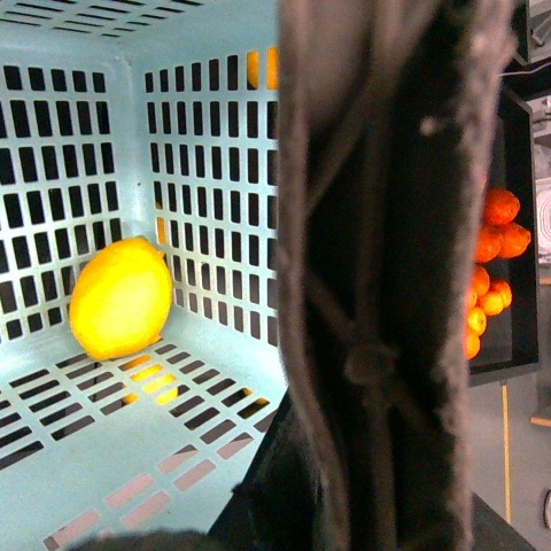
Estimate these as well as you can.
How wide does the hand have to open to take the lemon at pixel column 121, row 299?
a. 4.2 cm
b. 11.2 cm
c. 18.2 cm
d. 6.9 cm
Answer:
d. 6.9 cm
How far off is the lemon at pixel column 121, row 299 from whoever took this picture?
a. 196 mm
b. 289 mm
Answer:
b. 289 mm
